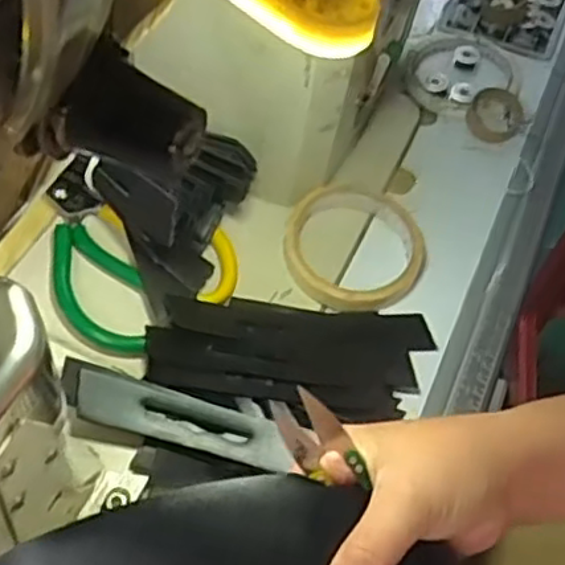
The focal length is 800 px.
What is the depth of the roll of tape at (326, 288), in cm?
52.1
